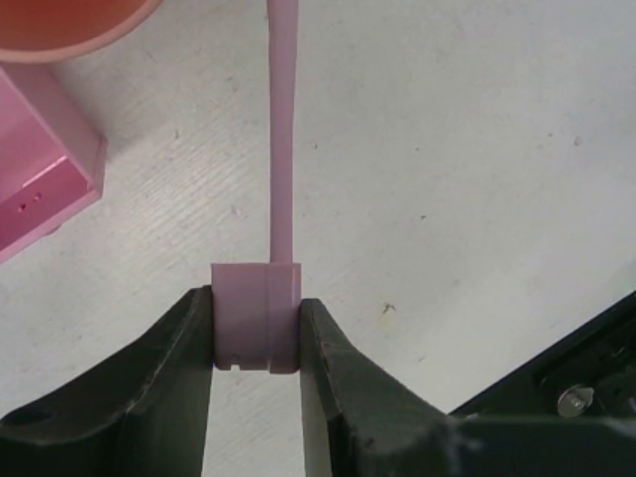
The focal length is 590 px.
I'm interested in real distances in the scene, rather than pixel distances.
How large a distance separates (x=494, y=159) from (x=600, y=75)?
0.07 meters

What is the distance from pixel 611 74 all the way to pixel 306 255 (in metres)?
0.20

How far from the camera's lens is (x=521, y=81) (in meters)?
0.33

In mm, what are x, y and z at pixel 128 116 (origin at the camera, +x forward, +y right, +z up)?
(278, -91, 59)

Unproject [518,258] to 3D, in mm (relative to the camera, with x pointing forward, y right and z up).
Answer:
(380, 125, -13)

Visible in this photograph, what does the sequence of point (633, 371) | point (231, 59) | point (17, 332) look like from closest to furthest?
1. point (231, 59)
2. point (17, 332)
3. point (633, 371)

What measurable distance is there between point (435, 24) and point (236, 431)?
26.7cm

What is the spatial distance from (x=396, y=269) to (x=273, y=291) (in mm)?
228

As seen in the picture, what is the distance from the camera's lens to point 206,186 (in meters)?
0.30

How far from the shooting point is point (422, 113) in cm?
32.1

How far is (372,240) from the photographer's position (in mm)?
344

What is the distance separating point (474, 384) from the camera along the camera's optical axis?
0.41 meters

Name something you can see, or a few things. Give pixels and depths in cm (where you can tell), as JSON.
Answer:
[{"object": "pink toothbrush", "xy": [282, 98]}, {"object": "white table", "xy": [519, 98], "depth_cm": 33.4}]

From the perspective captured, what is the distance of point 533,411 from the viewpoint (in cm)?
43.9

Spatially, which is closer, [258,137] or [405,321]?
[258,137]

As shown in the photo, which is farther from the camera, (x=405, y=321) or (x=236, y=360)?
(x=405, y=321)

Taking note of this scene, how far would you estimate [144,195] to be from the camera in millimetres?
296

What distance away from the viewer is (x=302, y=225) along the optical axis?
328mm
